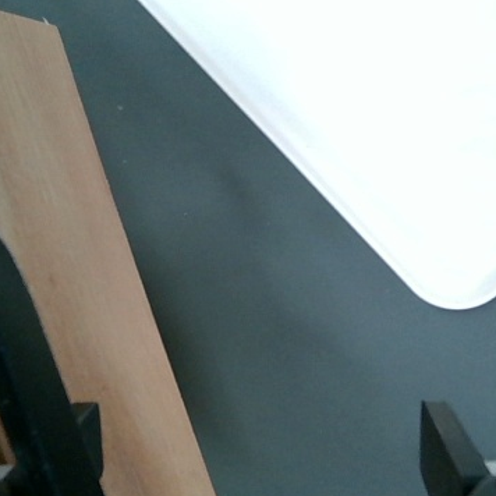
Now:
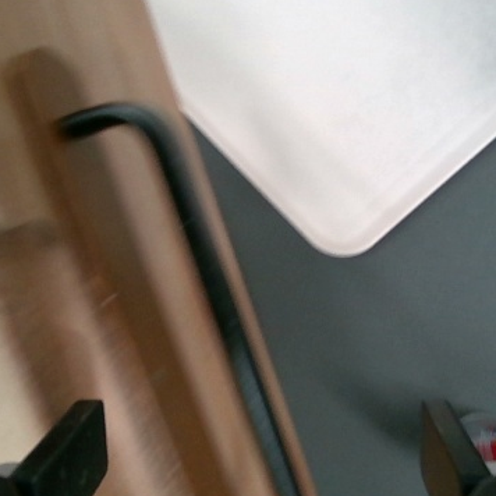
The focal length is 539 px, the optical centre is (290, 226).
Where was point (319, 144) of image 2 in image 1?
[431, 173]
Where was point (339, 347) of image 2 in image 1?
hidden
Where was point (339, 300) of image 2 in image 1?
[447, 363]
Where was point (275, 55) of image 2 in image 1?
[378, 66]
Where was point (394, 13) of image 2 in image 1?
out of view
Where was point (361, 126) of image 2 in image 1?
[485, 151]
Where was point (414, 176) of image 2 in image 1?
out of view
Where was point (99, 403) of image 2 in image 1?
on the gripper
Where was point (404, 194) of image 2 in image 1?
out of view
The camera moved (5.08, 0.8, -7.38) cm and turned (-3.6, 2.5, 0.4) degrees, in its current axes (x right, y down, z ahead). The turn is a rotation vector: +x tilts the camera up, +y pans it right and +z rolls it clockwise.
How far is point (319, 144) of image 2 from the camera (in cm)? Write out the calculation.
In image 1: (431, 173)
Lens distortion: small
With the camera's turn undone = (431, 173) rotated by (3.6, -2.5, -0.4) degrees = (407, 138)
Parallax in x = 407 - 319 = 88 px
Pixels from centre = 407 - 290 = 117 px
Depth = (focal length * move right - pixels from centre * move ahead) / parallax = (539 * 5.08 - 117 * (-7.38)) / 88 = (2738.12 - (-863.46)) / 88 = 3601.58 / 88 = 40.9 cm
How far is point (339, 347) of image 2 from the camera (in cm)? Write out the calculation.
In image 1: hidden, so can't triangulate
Depth by eye: about 45.7 cm
